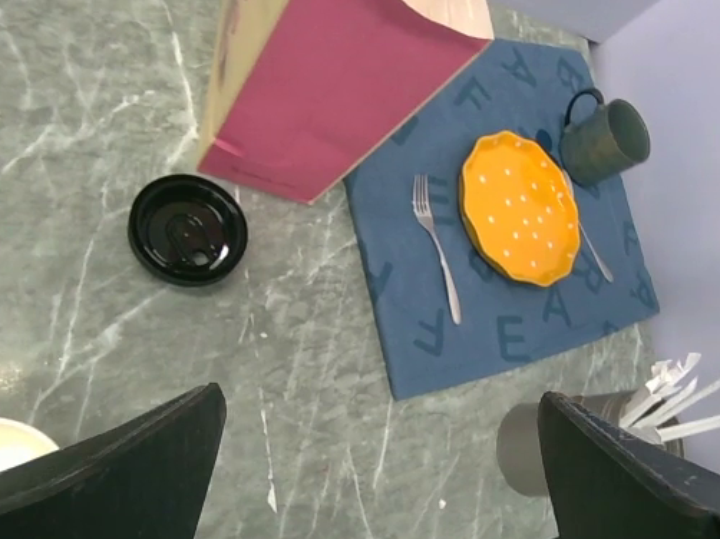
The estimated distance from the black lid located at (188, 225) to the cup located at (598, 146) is 21.1 inches.
